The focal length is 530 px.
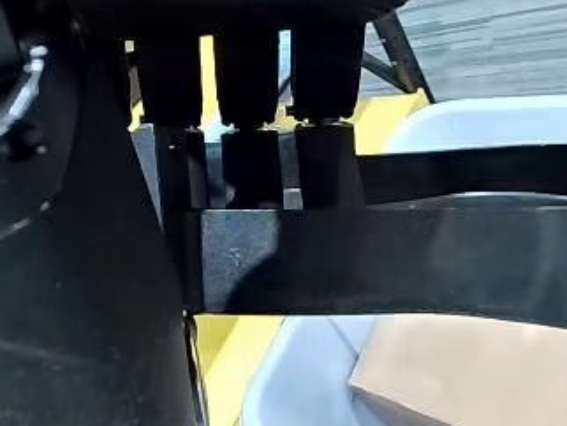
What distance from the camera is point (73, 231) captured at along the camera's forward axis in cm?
5.8

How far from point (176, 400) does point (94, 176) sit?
39 mm

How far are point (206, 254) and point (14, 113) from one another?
52 millimetres

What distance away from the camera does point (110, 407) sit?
7.1 centimetres

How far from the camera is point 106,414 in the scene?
0.071 meters

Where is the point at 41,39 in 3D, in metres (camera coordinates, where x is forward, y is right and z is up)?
(0.056, -0.027, 0.020)

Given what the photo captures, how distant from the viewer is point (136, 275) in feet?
0.221

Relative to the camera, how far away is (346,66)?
10.3 centimetres

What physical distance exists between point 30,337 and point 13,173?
0.068 ft

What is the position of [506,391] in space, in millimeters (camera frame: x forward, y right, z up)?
(469, 167, -136)

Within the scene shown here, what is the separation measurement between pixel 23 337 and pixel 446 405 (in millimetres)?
473

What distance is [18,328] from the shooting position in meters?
0.059

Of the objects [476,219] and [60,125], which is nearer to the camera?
[60,125]

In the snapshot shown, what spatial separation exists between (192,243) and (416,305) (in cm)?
4.0

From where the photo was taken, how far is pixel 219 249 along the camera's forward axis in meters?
0.097

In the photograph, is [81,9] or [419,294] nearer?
[81,9]

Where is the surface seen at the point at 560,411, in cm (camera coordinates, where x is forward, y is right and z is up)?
(44.2, 19.3, -13.9)

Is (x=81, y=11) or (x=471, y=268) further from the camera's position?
(x=471, y=268)

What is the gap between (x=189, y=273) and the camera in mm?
98

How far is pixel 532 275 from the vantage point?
0.097m

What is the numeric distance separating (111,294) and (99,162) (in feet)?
0.054
